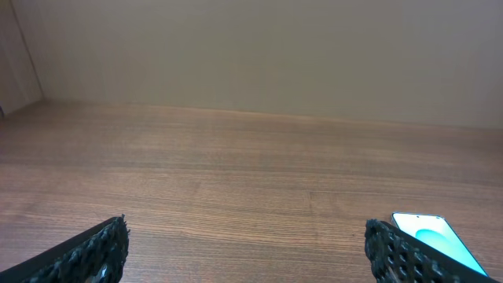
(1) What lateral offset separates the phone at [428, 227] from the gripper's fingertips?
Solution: 22.7 centimeters to the right
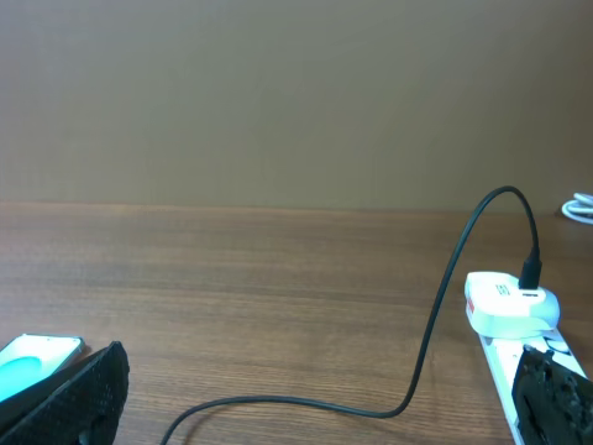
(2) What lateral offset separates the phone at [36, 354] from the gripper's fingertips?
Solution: 25.0 centimeters to the left
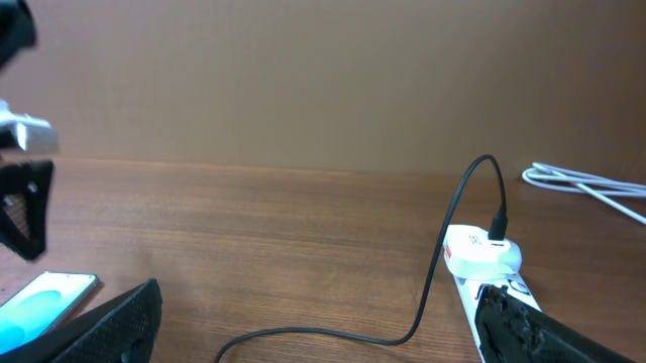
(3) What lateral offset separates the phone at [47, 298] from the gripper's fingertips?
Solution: 27.3 centimeters to the left
